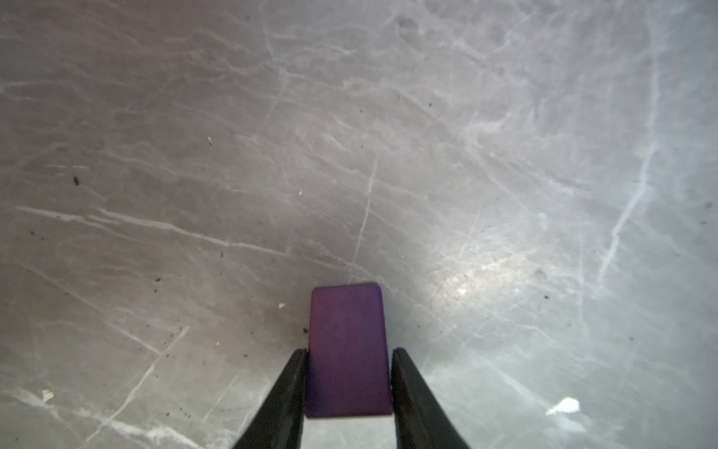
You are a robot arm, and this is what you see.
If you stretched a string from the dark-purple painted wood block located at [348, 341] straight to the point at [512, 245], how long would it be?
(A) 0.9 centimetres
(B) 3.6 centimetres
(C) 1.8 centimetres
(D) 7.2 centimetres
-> (D) 7.2 centimetres
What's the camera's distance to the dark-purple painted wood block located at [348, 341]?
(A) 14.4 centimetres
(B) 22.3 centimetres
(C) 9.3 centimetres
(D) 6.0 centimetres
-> (C) 9.3 centimetres
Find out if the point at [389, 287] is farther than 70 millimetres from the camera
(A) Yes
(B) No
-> (A) Yes
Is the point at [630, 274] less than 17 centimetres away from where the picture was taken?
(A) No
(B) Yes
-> (B) Yes
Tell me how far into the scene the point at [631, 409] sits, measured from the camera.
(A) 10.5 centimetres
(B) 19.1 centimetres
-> (A) 10.5 centimetres
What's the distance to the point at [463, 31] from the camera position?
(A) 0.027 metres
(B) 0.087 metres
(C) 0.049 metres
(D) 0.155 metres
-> (B) 0.087 metres
